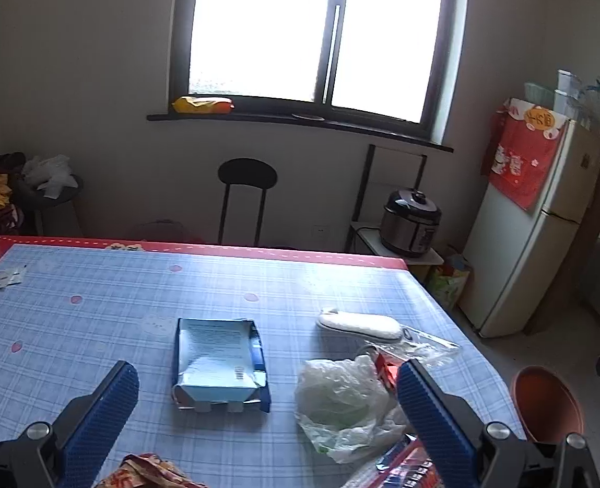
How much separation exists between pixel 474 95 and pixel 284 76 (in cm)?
107.6

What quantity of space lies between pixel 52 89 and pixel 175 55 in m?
0.57

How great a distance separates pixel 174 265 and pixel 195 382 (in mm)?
336

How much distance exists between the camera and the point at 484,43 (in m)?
1.35

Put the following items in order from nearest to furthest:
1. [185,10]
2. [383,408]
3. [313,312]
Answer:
[383,408] < [313,312] < [185,10]

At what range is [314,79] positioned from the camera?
57.47 inches

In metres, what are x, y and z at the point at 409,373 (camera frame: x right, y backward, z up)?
(0.039, -0.101, -0.044)

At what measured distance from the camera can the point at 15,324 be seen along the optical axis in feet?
1.36

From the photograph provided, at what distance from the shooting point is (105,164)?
48.22 inches

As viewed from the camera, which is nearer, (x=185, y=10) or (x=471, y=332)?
(x=185, y=10)

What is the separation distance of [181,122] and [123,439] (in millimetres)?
1252

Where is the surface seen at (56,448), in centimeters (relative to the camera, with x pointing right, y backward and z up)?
(-6.1, -5.1, -5.1)

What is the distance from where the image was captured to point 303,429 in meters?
0.39

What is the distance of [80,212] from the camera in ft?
4.22

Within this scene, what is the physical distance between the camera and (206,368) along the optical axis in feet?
1.37

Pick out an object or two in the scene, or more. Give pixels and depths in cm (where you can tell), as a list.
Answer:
- flattened blue carton (221, 363): 43.6 cm
- crumpled clear plastic bag (341, 405)
- table (70, 306): 49.3 cm

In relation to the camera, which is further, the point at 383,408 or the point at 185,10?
the point at 185,10

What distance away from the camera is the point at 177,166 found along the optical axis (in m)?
1.34
